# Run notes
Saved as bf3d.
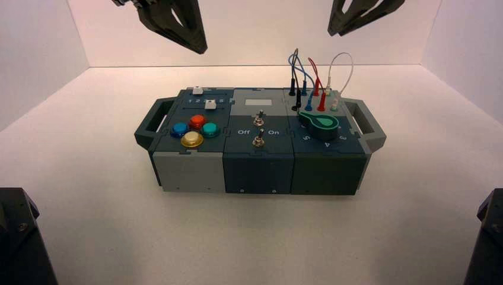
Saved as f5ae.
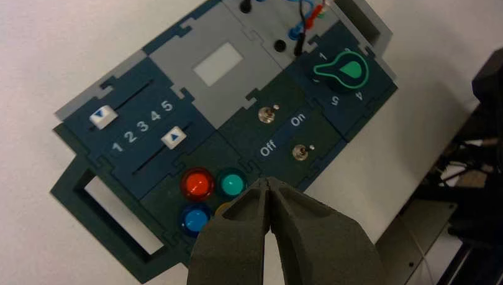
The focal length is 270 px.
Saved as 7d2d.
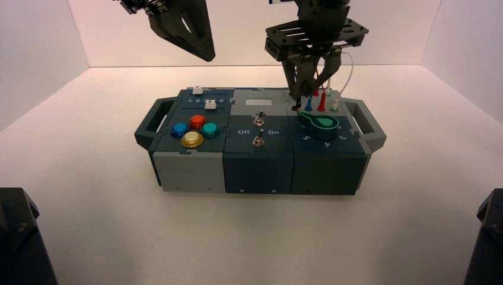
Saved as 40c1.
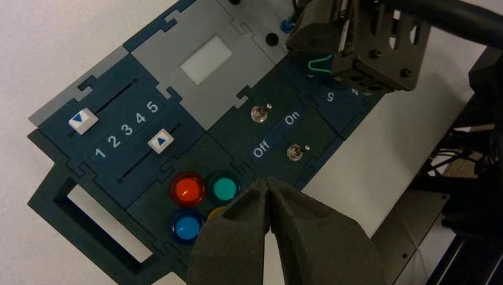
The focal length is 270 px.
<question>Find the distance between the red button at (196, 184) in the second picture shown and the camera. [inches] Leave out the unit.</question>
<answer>10.0</answer>
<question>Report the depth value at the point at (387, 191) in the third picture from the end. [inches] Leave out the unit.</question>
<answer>15.6</answer>
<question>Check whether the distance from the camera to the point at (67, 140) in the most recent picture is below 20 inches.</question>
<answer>yes</answer>
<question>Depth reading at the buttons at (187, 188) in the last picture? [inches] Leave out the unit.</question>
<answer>9.5</answer>
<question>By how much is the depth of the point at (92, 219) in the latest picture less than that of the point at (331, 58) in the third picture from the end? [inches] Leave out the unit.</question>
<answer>2.5</answer>
